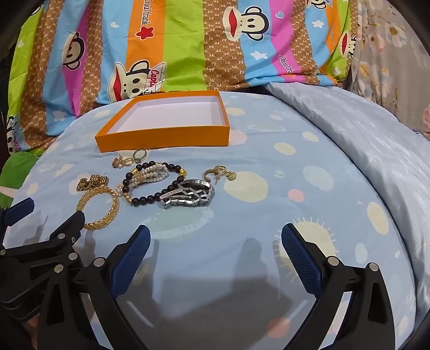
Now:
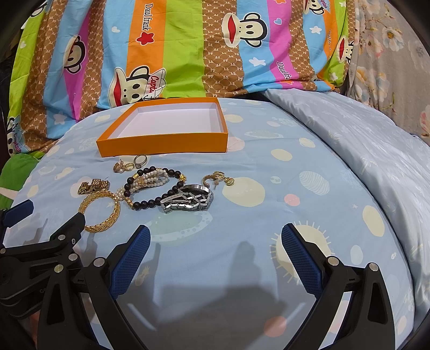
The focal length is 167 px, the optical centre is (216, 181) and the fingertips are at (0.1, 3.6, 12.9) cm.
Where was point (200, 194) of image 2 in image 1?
[200, 189]
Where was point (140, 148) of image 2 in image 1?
[139, 142]
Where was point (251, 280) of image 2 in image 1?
[255, 279]
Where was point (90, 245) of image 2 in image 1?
[89, 241]
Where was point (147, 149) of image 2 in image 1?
[147, 143]
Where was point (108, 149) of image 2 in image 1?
[107, 144]
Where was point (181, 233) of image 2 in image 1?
[181, 230]
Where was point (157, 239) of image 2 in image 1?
[156, 236]
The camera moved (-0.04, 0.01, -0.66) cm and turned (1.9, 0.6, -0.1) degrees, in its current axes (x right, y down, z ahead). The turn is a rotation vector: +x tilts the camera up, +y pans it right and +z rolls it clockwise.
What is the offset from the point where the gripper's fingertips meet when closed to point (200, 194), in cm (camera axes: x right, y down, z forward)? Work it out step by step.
In image 1: (200, 189)
Lens distortion: small
Without the rotation = (200, 189) rotated by (-1.9, -0.6, 0.1) degrees = (198, 195)
Parallax in x = 198 − 200 = -2 px, too small to triangulate
Estimated depth ≈ 16.8 cm
Right of the camera = (x − centre x) × depth ÷ focal length = (200 − 216) × 16.8 ÷ 167 = -1.6 cm
Down from the camera = (y − centre y) × depth ÷ focal length = (194 − 181) × 16.8 ÷ 167 = 1.3 cm
From the fingertips = (right, down, depth) − fingertips = (-1.6, 1.3, 16.8) − (0.1, 3.6, 12.9) = (-1.7, -2.3, 3.9) cm
Is that point where the fingertips would close? no
